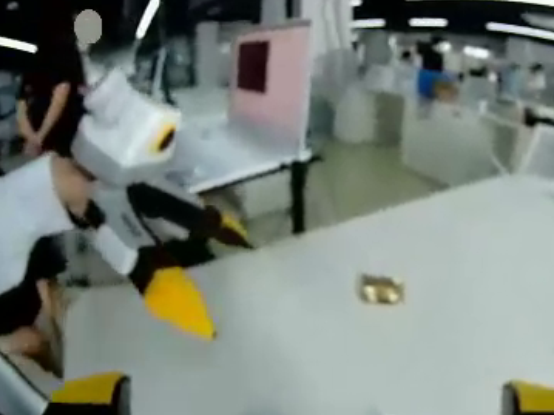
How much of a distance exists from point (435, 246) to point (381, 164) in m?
2.620

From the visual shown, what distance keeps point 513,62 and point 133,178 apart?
4.569m

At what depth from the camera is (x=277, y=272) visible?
49.5cm

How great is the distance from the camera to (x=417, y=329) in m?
0.365

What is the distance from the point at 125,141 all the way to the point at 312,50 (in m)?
0.392

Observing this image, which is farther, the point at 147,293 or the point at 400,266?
the point at 400,266

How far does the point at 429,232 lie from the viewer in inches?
22.76

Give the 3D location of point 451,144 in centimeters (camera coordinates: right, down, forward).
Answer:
(139.2, -53.7, 235.3)

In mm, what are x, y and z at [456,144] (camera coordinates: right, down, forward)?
(1417, -534, 2318)

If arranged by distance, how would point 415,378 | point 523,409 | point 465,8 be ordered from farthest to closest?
point 465,8
point 415,378
point 523,409

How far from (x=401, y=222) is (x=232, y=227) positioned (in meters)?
0.416

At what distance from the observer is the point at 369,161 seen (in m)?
3.084

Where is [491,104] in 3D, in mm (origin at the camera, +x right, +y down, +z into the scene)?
(1721, -891, 2175)

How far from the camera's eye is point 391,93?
2844mm

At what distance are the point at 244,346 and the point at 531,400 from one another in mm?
340

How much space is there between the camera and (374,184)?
8.451 ft

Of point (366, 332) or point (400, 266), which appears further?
point (400, 266)

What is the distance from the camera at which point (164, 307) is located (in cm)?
17.8

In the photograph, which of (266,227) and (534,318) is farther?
(266,227)

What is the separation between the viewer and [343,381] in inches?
12.13

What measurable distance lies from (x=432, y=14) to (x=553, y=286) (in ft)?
14.263

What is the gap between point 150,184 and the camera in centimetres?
26.7

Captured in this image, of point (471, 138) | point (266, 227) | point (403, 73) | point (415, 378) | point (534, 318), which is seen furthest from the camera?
point (403, 73)
